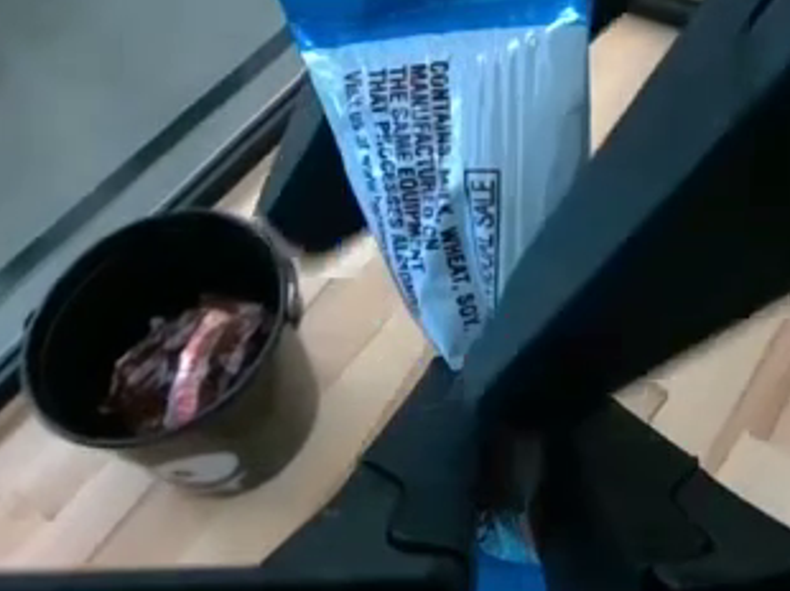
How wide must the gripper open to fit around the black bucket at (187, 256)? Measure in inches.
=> Roughly 6.2 in.
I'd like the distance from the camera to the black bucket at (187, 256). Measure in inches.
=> That's 19.4 in.
